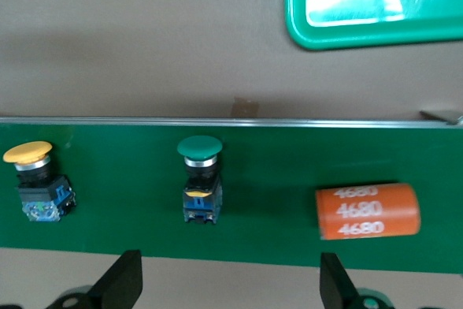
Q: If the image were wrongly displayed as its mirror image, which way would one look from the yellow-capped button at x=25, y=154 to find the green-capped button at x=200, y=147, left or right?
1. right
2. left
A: 2
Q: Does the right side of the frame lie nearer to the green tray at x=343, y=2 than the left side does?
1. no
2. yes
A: 2
